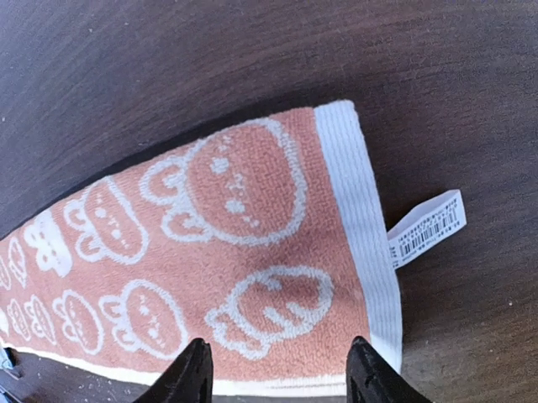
Operator: As seen in the frame, on which horizontal side of the white label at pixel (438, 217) are the fingertips?
A) left B) right
Robot: A
Operator: Is the orange towel at pixel (241, 241) right of the claw?
A) Yes B) No
Robot: B
Operator: Picture the gripper moving 0.03 m forward the way it points: would its fingertips end up past the white label?
A) No B) Yes
Robot: B
Operator: Hey, if I want the gripper to keep clear of the white label, should it head down or up in the picture?
A) up B) down
Robot: B
